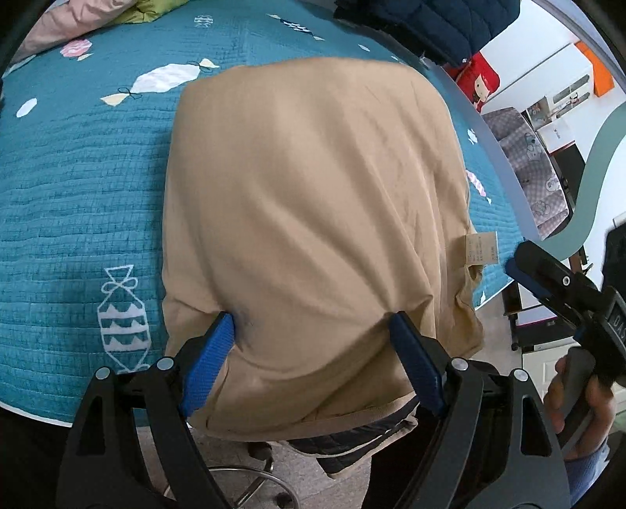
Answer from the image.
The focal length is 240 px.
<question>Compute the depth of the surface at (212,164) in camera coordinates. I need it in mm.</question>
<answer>99 millimetres.</answer>
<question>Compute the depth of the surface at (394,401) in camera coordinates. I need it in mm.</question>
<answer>107 millimetres.</answer>
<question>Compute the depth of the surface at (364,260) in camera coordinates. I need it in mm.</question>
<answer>109 millimetres.</answer>
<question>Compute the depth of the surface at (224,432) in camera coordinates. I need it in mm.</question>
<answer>99 millimetres.</answer>
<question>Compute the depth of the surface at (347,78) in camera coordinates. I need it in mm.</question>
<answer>109 millimetres.</answer>
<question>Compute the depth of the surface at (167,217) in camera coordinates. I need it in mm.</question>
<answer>111 millimetres.</answer>
